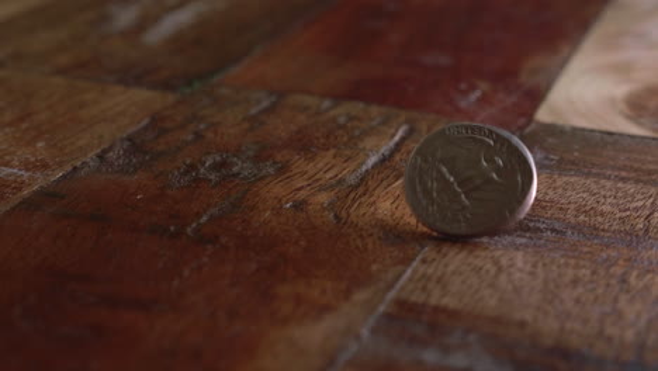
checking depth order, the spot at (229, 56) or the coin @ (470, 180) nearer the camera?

The coin @ (470, 180).

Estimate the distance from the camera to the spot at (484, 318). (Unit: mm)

230 mm.

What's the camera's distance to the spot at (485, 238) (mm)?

254 mm.

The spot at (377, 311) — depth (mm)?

231 mm.

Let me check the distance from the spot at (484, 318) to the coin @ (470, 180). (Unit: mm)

29 mm.

